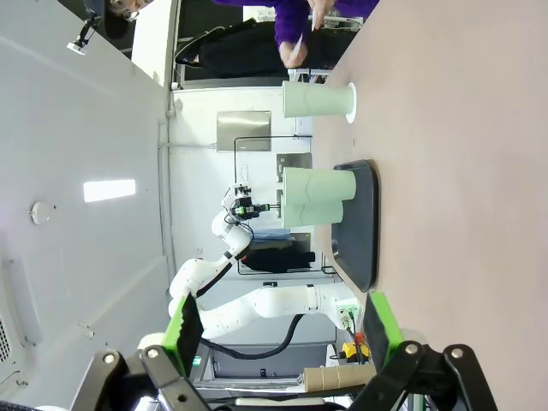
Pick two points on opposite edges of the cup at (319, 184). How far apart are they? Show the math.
Real span: about 6.9 cm
Opposite edges: (319, 169), (319, 201)
Span in the image = 201 - 169 = 32 px
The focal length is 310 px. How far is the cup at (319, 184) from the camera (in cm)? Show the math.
Distance = focal length * real span / span in the image = 310 * 6.9 / 32 = 66.8 cm
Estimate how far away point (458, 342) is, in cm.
28.1
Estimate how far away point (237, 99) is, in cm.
421.8
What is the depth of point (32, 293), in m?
1.548
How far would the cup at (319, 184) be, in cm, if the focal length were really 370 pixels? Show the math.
Distance = focal length * real span / span in the image = 370 * 6.9 / 32 = 79.8 cm
